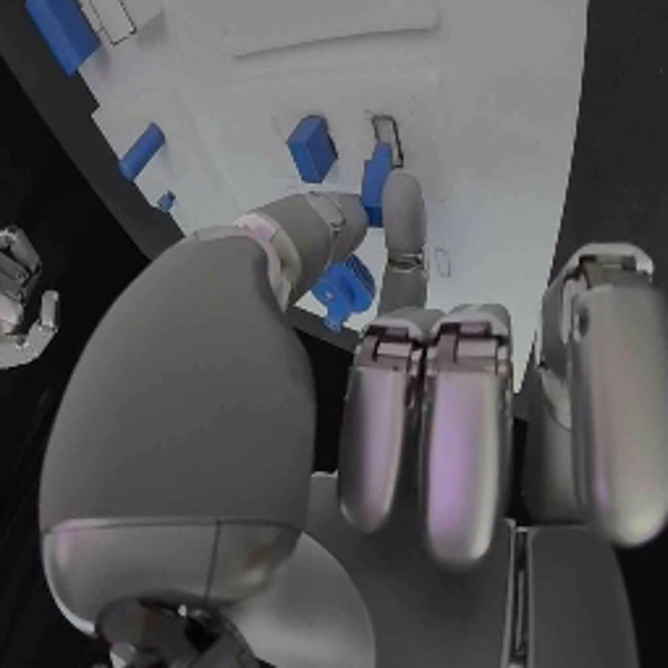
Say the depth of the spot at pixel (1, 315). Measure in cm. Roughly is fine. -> 24 cm from the camera.
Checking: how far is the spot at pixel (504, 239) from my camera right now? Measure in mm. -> About 161 mm.
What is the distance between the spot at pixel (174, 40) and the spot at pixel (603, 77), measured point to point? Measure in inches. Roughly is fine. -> Around 8 in, point to point.
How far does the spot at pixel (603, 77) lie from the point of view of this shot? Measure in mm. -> 89 mm or so.
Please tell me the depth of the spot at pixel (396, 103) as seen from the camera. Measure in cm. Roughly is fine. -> It's about 13 cm away.
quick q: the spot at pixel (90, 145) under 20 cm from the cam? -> no
